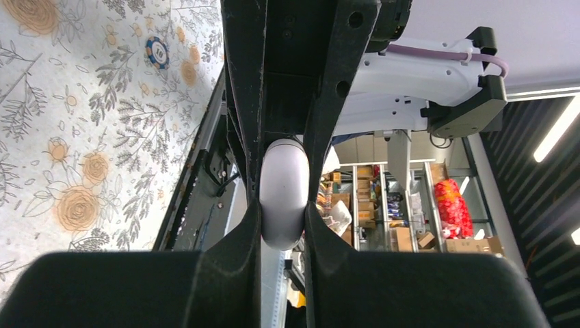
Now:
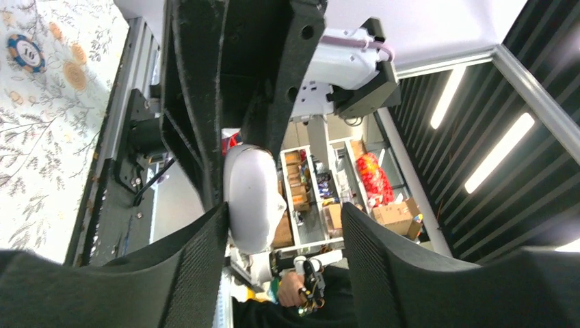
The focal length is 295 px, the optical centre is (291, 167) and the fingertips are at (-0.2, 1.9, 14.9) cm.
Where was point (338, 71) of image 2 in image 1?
[431, 86]
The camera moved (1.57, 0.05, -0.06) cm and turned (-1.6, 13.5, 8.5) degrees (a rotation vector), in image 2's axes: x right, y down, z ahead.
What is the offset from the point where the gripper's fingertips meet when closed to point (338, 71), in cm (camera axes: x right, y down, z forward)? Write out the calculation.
In image 1: (431, 86)
Lens distortion: small
With the camera's turn undone = (431, 86) rotated by (1.6, -13.5, -8.5) degrees = (341, 70)
Shift in x = 341 − 338 = 3 px, too small to triangulate
Estimated depth ≈ 35.0 cm
Right of the camera = (x − centre x) × depth ÷ focal length = (338 − 291) × 35.0 ÷ 295 = 5.6 cm
Down from the camera = (y − centre y) × depth ÷ focal length = (71 − 167) × 35.0 ÷ 295 = -11.4 cm
From the fingertips = (right, down, depth) − fingertips = (5.6, -11.4, 35.0) − (-0.2, 1.9, 14.9) = (5.8, -13.3, 20.1) cm
Between the fingers? no
